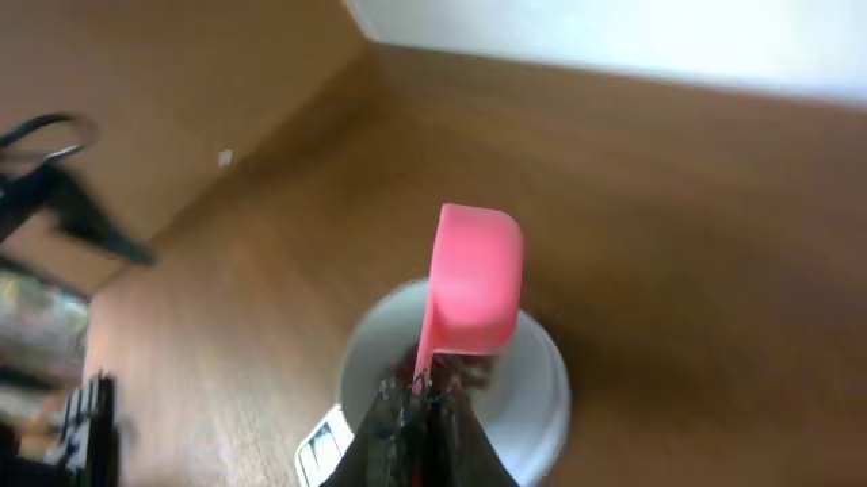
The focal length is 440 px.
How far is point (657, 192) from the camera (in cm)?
37.3
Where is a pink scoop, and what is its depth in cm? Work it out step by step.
Location: (477, 263)
Endpoints: (464, 353), (486, 210)
Apparent span = sqrt((486 - 464)^2 + (353 - 210)^2) = 145 px
Real span: about 3.9 cm
Depth = focal length * real span / apparent span = 440 * 3.9 / 145 = 11.8 cm
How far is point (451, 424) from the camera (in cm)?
7.1
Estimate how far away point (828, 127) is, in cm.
33.3
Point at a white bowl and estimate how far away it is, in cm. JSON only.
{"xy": [522, 407], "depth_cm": 27.6}
